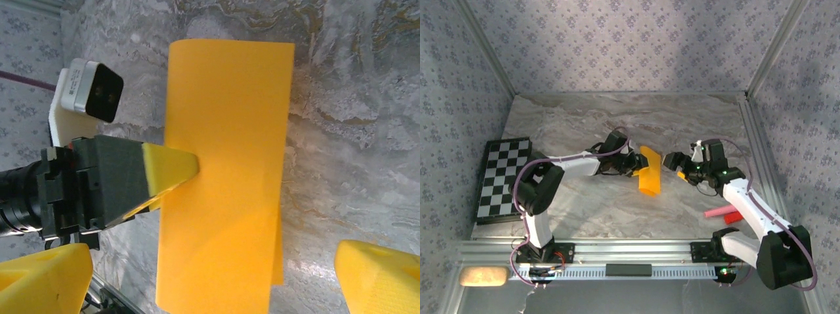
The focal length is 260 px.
From where the picture was taken, the paper at <226, 130> is about 173 millimetres away.
The depth at pixel <29, 102> is 681 millimetres.
Pixel <241, 296> is at a depth of 173 millimetres.
